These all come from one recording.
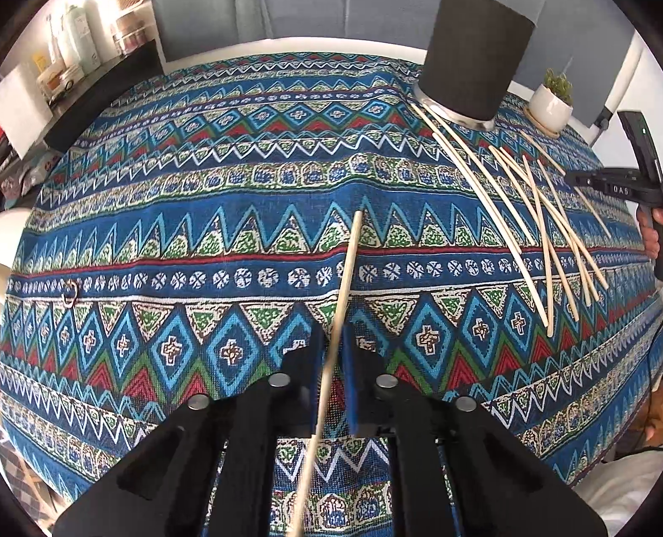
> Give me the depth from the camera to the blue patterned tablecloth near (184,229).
About 0.153 meters.
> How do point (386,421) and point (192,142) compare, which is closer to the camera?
The nearer one is point (386,421).
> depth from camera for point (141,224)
Depth: 0.153 meters.
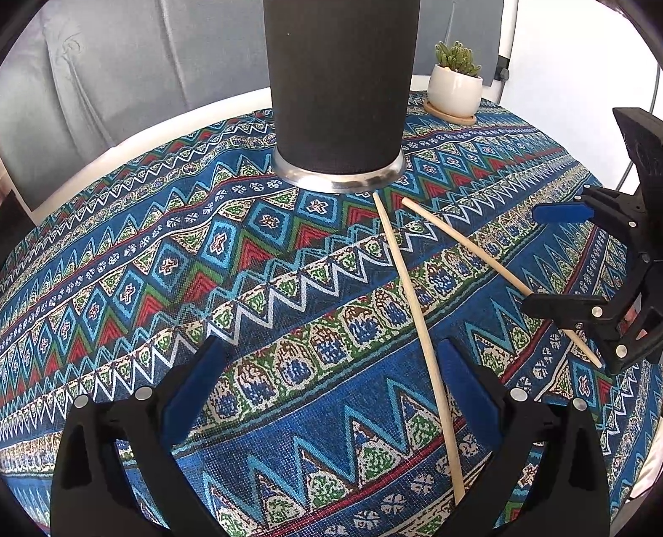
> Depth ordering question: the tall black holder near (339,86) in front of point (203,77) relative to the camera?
Yes.
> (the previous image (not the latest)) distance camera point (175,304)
Somewhere near 0.131 meters.
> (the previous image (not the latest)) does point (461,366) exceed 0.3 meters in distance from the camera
No.
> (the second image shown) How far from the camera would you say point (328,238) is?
Close to 0.155 meters.
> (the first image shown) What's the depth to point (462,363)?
0.126 meters.
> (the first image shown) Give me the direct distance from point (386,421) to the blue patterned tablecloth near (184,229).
Around 0.161 meters.
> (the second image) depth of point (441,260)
That's 0.145 meters.
